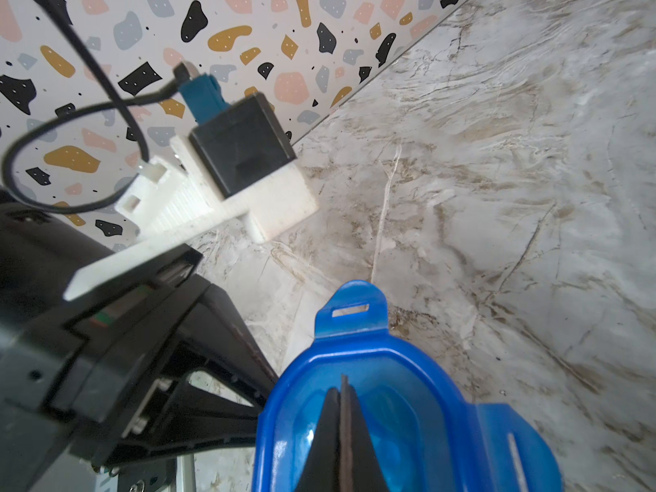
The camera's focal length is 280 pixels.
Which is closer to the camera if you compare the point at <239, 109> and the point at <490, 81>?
The point at <239, 109>.

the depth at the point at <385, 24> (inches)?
18.7 inches.

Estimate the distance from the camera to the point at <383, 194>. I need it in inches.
12.7 inches.

